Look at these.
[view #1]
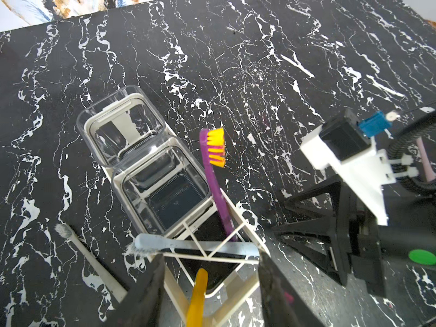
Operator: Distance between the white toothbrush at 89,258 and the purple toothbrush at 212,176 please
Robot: ~22.1 cm
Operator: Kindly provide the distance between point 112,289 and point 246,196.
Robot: ~20.8 cm
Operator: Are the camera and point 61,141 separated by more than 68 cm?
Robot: no
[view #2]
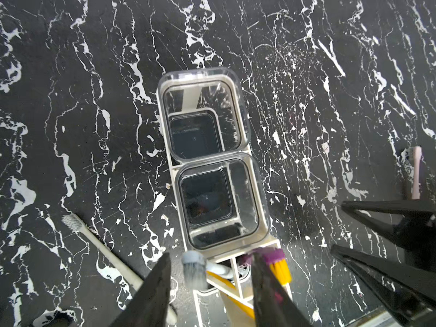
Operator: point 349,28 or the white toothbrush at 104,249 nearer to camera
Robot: the white toothbrush at 104,249
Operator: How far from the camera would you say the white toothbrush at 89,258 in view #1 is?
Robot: ~23.6 cm
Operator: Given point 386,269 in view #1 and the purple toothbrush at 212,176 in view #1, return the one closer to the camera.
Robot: the purple toothbrush at 212,176 in view #1
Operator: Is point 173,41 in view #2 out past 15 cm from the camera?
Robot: yes
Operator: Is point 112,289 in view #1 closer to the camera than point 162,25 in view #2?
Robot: yes
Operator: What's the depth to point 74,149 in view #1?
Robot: ~29.3 cm
